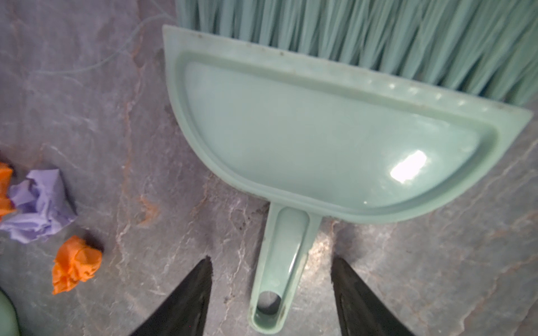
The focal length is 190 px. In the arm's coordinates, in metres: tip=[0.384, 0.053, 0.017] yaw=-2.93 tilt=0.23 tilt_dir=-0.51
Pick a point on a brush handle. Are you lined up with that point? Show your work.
Brush handle: at (279, 262)
Going straight down, the gripper lands at: (271, 264)
Offset right in the image ≈ 0.005 m
Offset up in the image ≈ 0.002 m
Image right, in the arm's axes = (cos(yaw), sin(yaw)) = (cos(-2.93), sin(-2.93)) = (-0.978, -0.210)
Image up, in the arm's axes = (-sin(yaw), cos(yaw)) = (0.210, -0.978)
Move = offset right × image right + offset up × image up = 0.005 × (-0.978, -0.210) + 0.002 × (0.210, -0.978) = (-0.004, -0.003) m
Target = tip + move = (0.384, 0.053) + (-0.004, -0.003) = (0.380, 0.050) m
Distance to move = √((-0.004)² + (-0.003)²) = 0.005 m
Lined up (within 0.02 m)? 0.005 < 0.02, so yes
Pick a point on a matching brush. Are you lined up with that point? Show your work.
Matching brush: at (320, 139)
Going straight down, the gripper lands at: (271, 264)
Offset right in the image ≈ 0.020 m
Offset up in the image ≈ 0.062 m
Image right, in the arm's axes = (cos(yaw), sin(yaw)) = (cos(-2.93), sin(-2.93)) = (-0.978, -0.210)
Image up, in the arm's axes = (-sin(yaw), cos(yaw)) = (0.210, -0.978)
Move = offset right × image right + offset up × image up = 0.020 × (-0.978, -0.210) + 0.062 × (0.210, -0.978) = (-0.007, -0.065) m
Target = tip + move = (0.384, 0.053) + (-0.007, -0.065) = (0.377, -0.012) m
Distance to move = √((-0.007)² + (-0.065)²) = 0.065 m
Lined up (within 0.02 m)? 0.065 ≥ 0.02, so no
